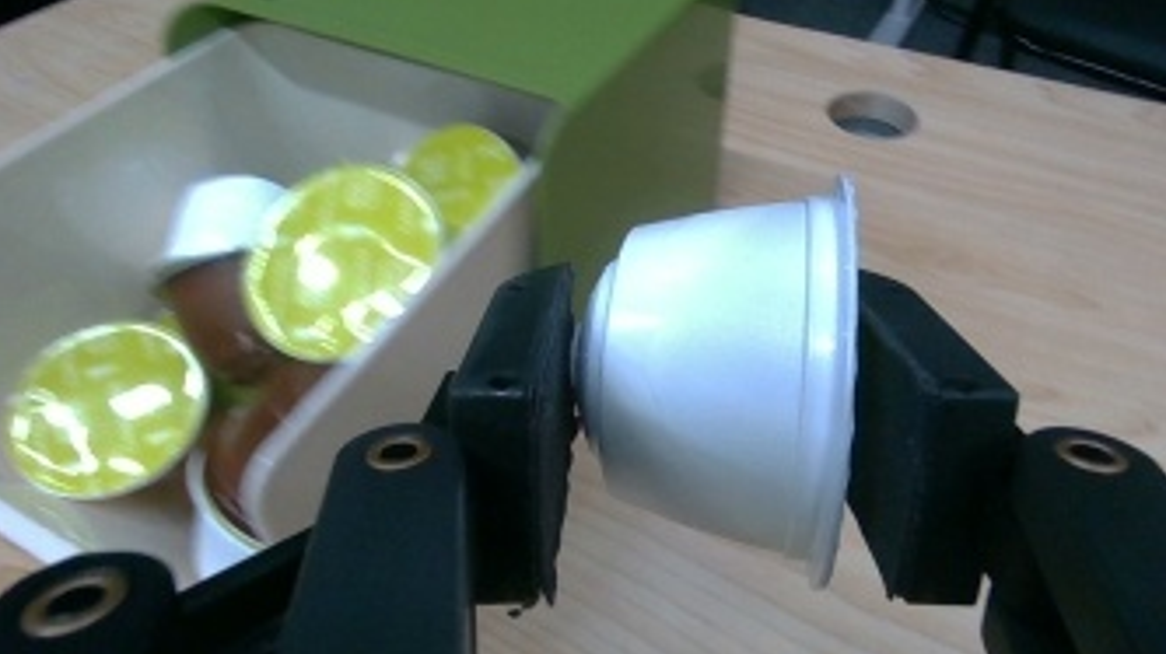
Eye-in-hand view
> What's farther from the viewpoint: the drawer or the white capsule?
drawer
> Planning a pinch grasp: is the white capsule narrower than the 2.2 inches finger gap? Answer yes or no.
Yes.
